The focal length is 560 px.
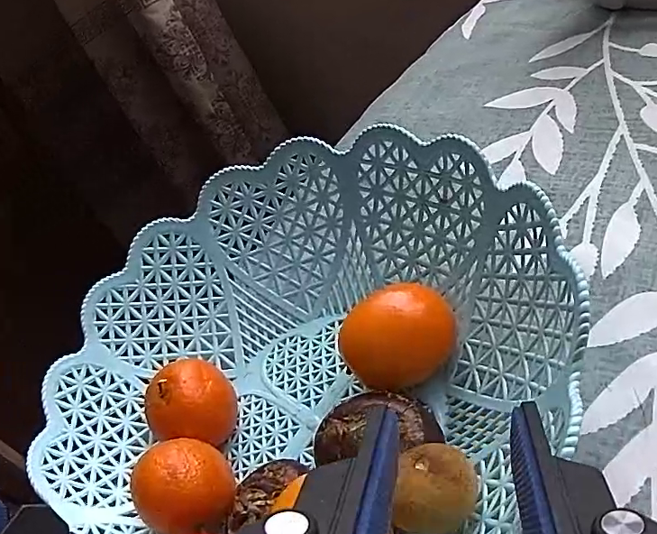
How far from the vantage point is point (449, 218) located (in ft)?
0.69

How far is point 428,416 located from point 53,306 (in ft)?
5.23

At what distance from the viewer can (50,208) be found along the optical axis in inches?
57.16

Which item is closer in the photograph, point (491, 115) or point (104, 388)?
point (104, 388)

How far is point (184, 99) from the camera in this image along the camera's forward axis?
93.0cm

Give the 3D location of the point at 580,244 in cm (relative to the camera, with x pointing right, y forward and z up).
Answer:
(9.7, 19.9, 0.9)

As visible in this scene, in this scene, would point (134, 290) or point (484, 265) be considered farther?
point (134, 290)

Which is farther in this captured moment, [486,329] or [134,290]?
[134,290]

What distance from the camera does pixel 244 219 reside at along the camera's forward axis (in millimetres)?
263

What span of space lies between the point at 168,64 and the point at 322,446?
0.87 meters

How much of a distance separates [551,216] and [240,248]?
0.15 metres

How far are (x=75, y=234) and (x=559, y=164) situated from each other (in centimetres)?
154.3

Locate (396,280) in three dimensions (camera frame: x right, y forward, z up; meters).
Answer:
(0.028, 0.233, -0.006)

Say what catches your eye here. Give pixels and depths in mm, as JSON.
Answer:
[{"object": "pale blue lattice plastic basket", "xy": [315, 216], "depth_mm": 255}]

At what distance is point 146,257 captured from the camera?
258 mm

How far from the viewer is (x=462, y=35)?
14.13 inches

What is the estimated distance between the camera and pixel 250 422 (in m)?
0.23

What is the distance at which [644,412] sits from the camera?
146 millimetres
